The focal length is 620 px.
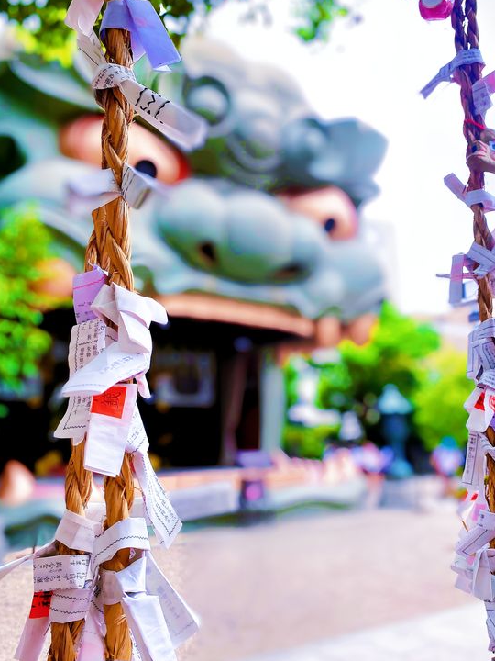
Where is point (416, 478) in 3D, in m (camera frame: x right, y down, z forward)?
(2.00, 1.75, 7.28)

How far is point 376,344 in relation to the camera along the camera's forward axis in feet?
29.6

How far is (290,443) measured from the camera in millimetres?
9516

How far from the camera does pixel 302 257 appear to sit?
580cm

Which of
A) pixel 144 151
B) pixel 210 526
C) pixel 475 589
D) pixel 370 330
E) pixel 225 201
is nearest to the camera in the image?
pixel 475 589

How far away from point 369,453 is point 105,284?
8.63m

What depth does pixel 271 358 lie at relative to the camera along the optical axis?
6.30m

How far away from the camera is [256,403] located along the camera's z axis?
642 centimetres

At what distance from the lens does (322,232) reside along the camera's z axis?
19.6ft

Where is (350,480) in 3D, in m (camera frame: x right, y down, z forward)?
(1.11, 1.62, 6.68)

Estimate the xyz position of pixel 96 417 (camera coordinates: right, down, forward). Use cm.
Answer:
(-10, 6, 41)

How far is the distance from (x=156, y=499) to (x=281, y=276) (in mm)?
5460

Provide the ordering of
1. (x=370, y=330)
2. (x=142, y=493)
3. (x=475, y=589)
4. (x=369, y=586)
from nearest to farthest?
1. (x=142, y=493)
2. (x=475, y=589)
3. (x=369, y=586)
4. (x=370, y=330)

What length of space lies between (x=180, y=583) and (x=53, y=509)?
3.98 metres

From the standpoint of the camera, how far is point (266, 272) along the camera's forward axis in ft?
18.4

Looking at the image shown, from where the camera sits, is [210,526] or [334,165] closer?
[210,526]

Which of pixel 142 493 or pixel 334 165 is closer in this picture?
pixel 142 493

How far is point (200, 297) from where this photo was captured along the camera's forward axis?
5293mm

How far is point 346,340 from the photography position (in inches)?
259

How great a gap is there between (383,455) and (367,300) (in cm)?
287

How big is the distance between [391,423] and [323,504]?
6.25 ft

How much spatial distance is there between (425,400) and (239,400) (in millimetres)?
2748

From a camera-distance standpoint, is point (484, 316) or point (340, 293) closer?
point (484, 316)
